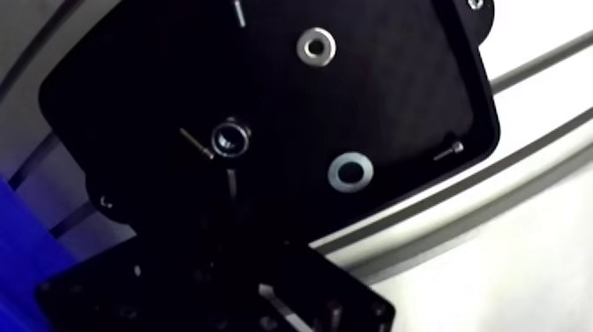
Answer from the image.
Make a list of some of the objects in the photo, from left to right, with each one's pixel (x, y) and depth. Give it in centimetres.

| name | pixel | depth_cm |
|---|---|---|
| blue plastic object | [29, 255] | 18.0 |
| silver metal washer | [320, 34] | 13.9 |
| silver metal washer | [333, 177] | 17.2 |
| black plastic tray | [352, 109] | 15.7 |
| silver screw | [458, 147] | 15.7 |

